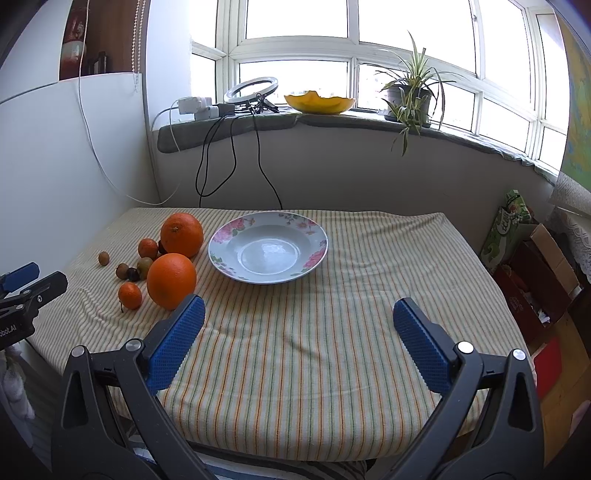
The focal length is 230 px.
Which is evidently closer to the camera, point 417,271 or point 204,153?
point 417,271

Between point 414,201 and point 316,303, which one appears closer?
point 316,303

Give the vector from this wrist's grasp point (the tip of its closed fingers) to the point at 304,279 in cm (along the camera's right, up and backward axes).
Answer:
(0.9, -2.8, -18.3)

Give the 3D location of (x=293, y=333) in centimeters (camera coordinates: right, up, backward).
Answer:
(-0.4, -11.0, -23.4)

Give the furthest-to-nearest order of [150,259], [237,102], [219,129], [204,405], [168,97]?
[237,102] > [168,97] > [219,129] > [150,259] > [204,405]

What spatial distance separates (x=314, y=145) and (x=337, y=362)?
0.494 metres

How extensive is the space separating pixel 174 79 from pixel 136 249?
2.104 ft

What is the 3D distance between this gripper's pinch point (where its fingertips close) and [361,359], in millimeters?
137

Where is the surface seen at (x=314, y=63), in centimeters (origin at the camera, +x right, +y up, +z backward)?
(9.8, 97.0, -103.2)

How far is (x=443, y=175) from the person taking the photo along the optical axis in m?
0.551

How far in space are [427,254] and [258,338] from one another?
30.7 centimetres

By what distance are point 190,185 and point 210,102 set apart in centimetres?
25.7

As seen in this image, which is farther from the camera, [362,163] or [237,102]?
[237,102]

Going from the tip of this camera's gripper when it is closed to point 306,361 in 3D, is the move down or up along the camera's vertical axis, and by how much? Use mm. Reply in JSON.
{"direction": "down", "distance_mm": 93}

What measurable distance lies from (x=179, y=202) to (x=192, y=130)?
236 mm

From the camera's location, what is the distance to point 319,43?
0.920m

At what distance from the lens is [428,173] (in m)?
0.554

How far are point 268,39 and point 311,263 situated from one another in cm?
130.0

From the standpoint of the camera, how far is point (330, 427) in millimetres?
143

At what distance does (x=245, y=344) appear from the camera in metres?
0.221

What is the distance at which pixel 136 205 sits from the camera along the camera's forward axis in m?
0.549

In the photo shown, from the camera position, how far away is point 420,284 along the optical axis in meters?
0.294

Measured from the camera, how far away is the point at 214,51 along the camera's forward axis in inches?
32.54

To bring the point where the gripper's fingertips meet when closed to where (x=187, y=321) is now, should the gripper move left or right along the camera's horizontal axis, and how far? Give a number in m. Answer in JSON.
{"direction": "left", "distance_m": 0.050}

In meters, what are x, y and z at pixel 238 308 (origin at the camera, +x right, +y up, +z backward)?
(-0.073, -0.093, -0.265)

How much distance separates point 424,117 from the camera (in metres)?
0.483

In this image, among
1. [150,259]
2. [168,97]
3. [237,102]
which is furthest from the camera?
[237,102]
